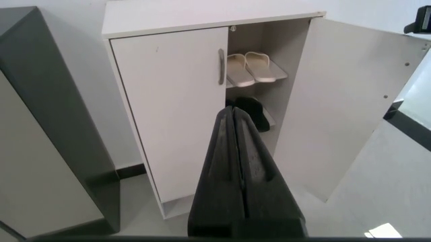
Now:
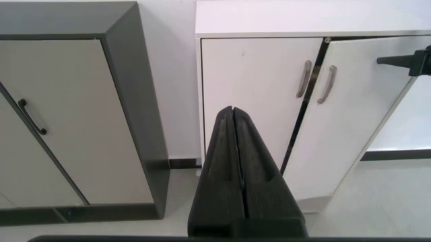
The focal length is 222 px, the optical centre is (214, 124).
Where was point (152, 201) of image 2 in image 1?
[102, 216]
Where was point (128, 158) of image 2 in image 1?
[60, 175]
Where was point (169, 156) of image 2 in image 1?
[116, 167]
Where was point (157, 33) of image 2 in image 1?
[74, 40]
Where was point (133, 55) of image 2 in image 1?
[45, 65]
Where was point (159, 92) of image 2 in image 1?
[89, 102]
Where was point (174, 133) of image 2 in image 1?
[116, 142]
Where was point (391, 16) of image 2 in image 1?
[286, 3]
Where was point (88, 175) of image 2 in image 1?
[16, 203]
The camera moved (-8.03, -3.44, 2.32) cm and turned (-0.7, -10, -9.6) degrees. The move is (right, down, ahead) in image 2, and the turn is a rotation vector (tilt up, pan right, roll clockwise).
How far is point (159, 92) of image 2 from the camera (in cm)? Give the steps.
Match in image 1: (89, 102)
Lens distortion: small
Corrected for the turn = (89, 102) rotated by (0.7, 10, 9.6) degrees = (141, 85)
Disparity in x = 141 - 159 = -18 px
Pixels from centre = 141 - 214 = -73 px
Depth = (focal length * move right - pixels from centre * move ahead) / disparity = (222 * (-8.03) - (-73) * 2.32) / (-18) = (-1782.66 - (-169.36)) / (-18) = -1613.3 / (-18) = 89.6 cm
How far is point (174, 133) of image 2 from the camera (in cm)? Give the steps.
Match in image 1: (116, 142)
Lens distortion: small
Corrected for the turn = (116, 142) rotated by (0.7, 10, 9.6) degrees = (158, 126)
Disparity in x = 158 - 174 = -16 px
Pixels from centre = 158 - 214 = -56 px
Depth = (focal length * move right - pixels from centre * move ahead) / disparity = (222 * (-8.03) - (-56) * 2.32) / (-16) = (-1782.66 - (-129.92)) / (-16) = -1652.74 / (-16) = 103.3 cm
